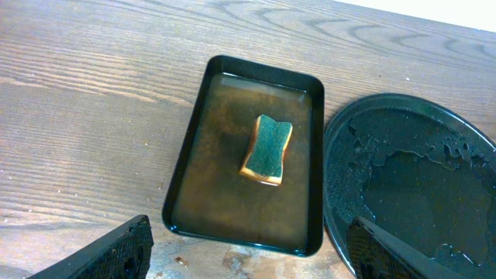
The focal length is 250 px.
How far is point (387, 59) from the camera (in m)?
0.51
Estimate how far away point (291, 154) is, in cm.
37.3
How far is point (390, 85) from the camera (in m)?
0.48
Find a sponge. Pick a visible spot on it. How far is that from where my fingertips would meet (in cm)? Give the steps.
Where the fingertips would meet: at (247, 229), depth ≈ 9.5 cm
Sponge: at (271, 135), depth ≈ 35.1 cm
Forward = object depth − fingertip depth = 35.1 − 9.5 = 25.6 cm
Right of the fingertips ≈ 3.0 cm
Down from the fingertips ≈ -4.0 cm
Straight-line distance = √(forward² + right² + down²) = √(25.6² + 3.0² + (-4.0)²) = 26.1 cm
